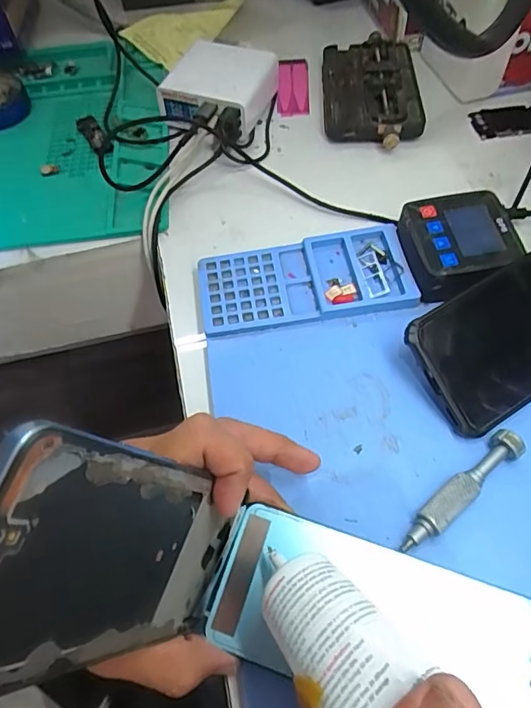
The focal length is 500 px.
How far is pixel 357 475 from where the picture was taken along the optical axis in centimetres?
29.0

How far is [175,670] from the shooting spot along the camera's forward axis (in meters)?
0.22

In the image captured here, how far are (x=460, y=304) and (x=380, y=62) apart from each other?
1.105ft

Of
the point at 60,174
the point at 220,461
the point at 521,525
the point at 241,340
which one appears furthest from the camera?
the point at 60,174

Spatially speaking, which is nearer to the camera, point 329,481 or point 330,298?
point 329,481

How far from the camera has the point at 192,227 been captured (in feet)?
1.37

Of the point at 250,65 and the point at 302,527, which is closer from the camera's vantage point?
the point at 302,527

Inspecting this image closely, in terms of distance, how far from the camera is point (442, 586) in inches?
9.64

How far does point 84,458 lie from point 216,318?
21.0cm

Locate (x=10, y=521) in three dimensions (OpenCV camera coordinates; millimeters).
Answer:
(-64, 42, 125)

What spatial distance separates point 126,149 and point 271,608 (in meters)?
0.41

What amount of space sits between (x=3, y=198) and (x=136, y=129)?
0.14 metres

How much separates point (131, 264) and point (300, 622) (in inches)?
12.45

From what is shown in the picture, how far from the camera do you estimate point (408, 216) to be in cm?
35.3

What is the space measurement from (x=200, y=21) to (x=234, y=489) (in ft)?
1.84

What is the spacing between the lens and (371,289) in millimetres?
354

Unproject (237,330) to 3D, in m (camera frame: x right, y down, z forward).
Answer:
(-0.019, -0.016, 0.341)

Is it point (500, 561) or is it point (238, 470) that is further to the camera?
point (500, 561)

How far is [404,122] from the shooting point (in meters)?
0.45

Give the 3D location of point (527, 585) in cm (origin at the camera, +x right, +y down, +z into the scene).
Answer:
(13.4, 11.9, 25.6)

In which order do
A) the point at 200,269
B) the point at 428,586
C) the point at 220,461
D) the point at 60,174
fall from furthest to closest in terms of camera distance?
1. the point at 60,174
2. the point at 200,269
3. the point at 428,586
4. the point at 220,461

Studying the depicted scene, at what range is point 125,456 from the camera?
0.524ft

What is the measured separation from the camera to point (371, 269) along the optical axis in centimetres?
36.2
